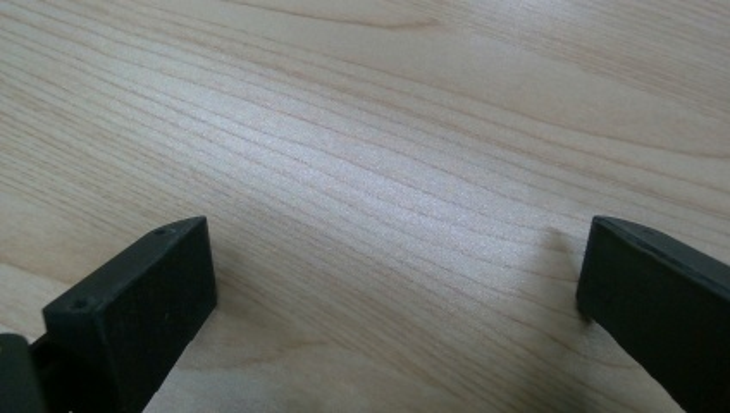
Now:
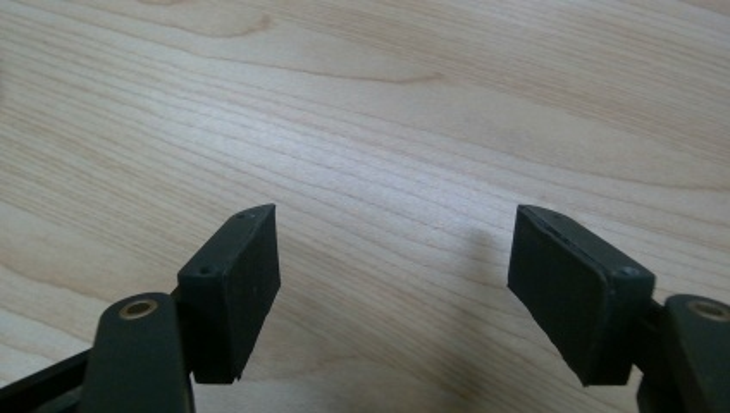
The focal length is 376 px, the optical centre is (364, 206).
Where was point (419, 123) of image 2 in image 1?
[410, 73]
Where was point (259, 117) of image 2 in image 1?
[223, 60]
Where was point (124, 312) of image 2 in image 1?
on the gripper
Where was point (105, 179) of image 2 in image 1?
[32, 124]
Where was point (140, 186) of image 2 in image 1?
[75, 133]
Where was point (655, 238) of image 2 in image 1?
[679, 212]
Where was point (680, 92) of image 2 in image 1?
[708, 50]
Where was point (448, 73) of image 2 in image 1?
[445, 19]
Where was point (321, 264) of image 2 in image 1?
[288, 230]
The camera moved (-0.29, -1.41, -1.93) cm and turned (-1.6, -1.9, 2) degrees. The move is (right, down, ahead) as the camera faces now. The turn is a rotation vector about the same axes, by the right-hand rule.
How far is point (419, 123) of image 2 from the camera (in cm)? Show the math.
Same point in image 1: (410, 73)
Lens distortion: small
Without the rotation = (410, 73) rotated by (1.6, 1.9, -2) degrees = (418, 59)
Disparity in y = 59 - 123 = -64 px
Pixels from centre = 59 - 206 = -147 px
Depth = (focal length * move down - pixels from centre * move ahead) / disparity = (376 * (-1.41) - (-147) * (-1.93)) / (-64) = (-530.16 - 283.71) / (-64) = -813.87 / (-64) = 12.7 cm
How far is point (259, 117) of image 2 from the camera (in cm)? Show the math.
Same point in image 1: (223, 60)
Lens distortion: small
Without the rotation = (223, 60) rotated by (1.6, 1.9, -2) degrees = (230, 54)
Disparity in y = 54 - 117 = -63 px
Pixels from centre = 54 - 206 = -152 px
Depth = (focal length * move down - pixels from centre * move ahead) / disparity = (376 * (-1.41) - (-152) * (-1.93)) / (-63) = (-530.16 - 293.36) / (-63) = -823.52 / (-63) = 13.1 cm
